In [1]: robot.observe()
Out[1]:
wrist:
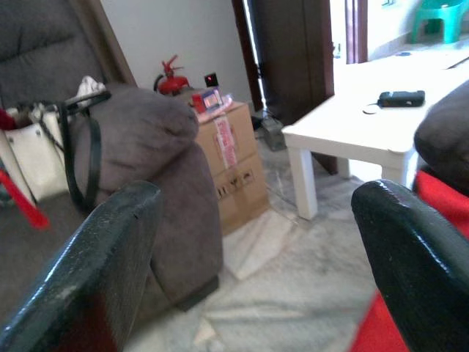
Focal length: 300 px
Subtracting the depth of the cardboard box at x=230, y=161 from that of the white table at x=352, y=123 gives -155 mm.
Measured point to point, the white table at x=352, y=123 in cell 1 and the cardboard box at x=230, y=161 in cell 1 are 385 mm apart.
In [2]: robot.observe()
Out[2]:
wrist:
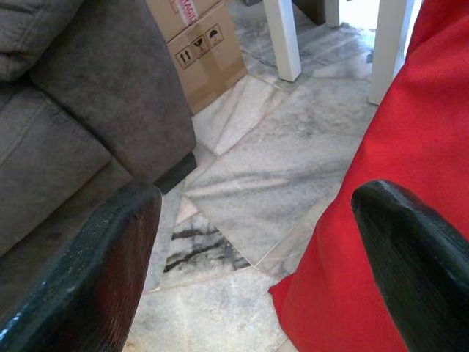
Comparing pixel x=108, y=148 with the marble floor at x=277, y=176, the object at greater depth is the marble floor at x=277, y=176.
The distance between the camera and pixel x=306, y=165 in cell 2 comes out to 727 mm.
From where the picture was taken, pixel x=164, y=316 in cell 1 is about 858 mm away.
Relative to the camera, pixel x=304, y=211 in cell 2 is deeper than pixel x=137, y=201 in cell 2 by 585 mm.
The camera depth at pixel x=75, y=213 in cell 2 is 628 mm.
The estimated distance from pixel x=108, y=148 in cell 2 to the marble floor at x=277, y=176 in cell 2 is 390 mm.
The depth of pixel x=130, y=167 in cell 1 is 560 mm.
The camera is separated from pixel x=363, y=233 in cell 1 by 95 mm.
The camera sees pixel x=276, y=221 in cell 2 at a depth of 673 mm.
